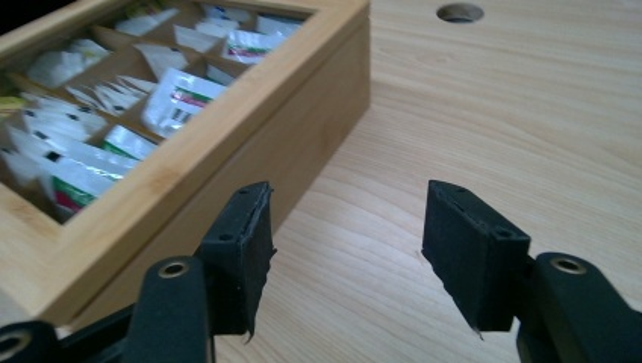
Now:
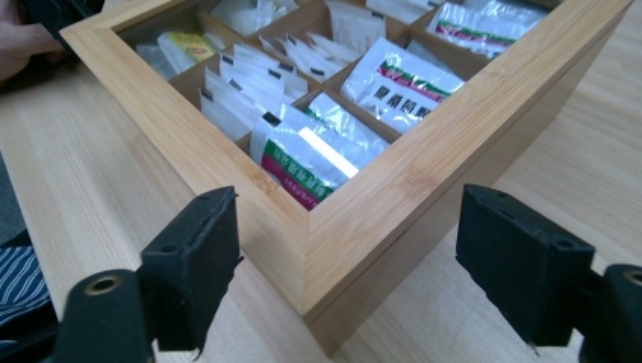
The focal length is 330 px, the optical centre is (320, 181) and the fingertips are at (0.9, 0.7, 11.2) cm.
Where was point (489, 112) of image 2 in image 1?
[238, 109]
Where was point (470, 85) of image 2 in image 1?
[226, 91]
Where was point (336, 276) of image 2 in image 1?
[74, 274]
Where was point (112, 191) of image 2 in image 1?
out of view
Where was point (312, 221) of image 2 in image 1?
[63, 234]
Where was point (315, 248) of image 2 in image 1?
[60, 256]
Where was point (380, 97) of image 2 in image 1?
[175, 118]
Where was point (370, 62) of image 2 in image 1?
[163, 90]
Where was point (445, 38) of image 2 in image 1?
[236, 59]
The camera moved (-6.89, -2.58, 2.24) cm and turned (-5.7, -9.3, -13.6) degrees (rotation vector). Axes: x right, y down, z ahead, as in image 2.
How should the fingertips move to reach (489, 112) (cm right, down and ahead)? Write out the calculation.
Match in image 1: (238, 109)
Lens distortion: small
With the camera's turn undone = (238, 109) rotated by (5.7, 9.3, 13.6) degrees = (314, 65)
Disparity in x = 314 - 489 = -175 px
Pixels from centre = 314 - 320 = -6 px
Depth = (focal length * move right - pixels from centre * move ahead) / disparity = (330 * (-6.89) - (-6) * 2.24) / (-175) = (-2273.7 - (-13.44)) / (-175) = -2260.26 / (-175) = 12.9 cm
Right of the camera = (x - centre x) * depth / focal length = (489 - 320) * 12.9 / 330 = 6.6 cm
Down from the camera = (y - centre y) * depth / focal length = (112 - 181) * 12.9 / 330 = -2.7 cm
Offset = (right, down, depth) - fingertips = (6.6, -2.7, 12.9) - (0.9, 0.7, 11.2) = (5.7, -3.4, 1.7) cm
Would the fingertips close on that exact spot? no
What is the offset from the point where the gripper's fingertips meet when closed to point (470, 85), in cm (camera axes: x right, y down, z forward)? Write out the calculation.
Match in image 1: (226, 91)
Lens distortion: small
With the camera's turn undone = (226, 91) rotated by (5.7, 9.3, 13.6) degrees = (307, 44)
Disparity in x = 307 - 470 = -163 px
Pixels from centre = 307 - 320 = -13 px
Depth = (focal length * move right - pixels from centre * move ahead) / disparity = (330 * (-6.89) - (-13) * 2.24) / (-163) = (-2273.7 - (-29.12)) / (-163) = -2244.58 / (-163) = 13.8 cm
Right of the camera = (x - centre x) * depth / focal length = (470 - 320) * 13.8 / 330 = 6.3 cm
Down from the camera = (y - centre y) * depth / focal length = (85 - 181) * 13.8 / 330 = -4.0 cm
Offset = (right, down, depth) - fingertips = (6.3, -4.0, 13.8) - (0.9, 0.7, 11.2) = (5.4, -4.7, 2.6) cm
Would the fingertips close on that exact spot? no
